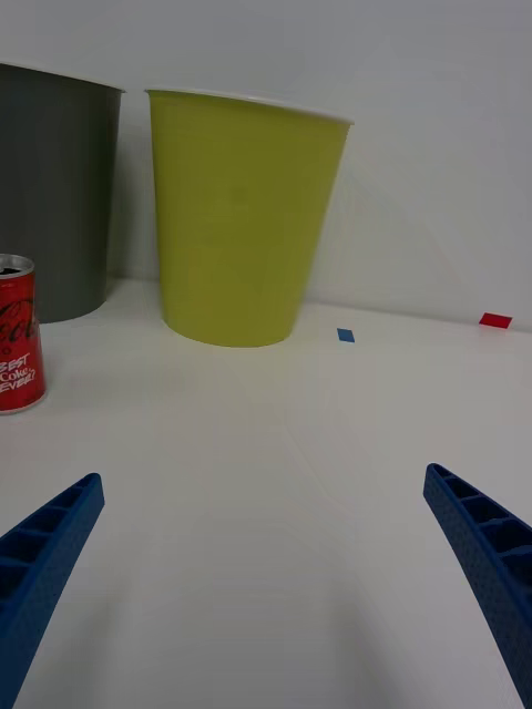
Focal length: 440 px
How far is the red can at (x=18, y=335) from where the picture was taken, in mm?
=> 290 mm
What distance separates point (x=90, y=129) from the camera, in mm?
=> 394 mm
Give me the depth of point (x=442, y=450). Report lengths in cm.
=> 35 cm
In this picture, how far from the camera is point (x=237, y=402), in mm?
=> 371 mm
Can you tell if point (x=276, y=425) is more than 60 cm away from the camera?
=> Nope
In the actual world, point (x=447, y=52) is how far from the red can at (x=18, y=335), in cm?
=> 53 cm
